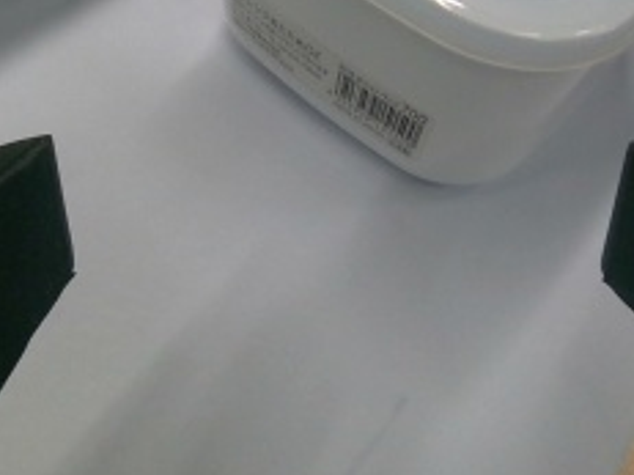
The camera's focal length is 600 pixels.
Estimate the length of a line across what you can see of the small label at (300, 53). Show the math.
Actual size ≈ 6.6 cm
Edges: (231, 3), (422, 142)
Size in pixels = sqrt((422 - 231)^2 + (142 - 3)^2) = 236 px
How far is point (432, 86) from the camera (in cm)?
13.4
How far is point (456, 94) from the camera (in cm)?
13.2
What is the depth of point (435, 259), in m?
0.155
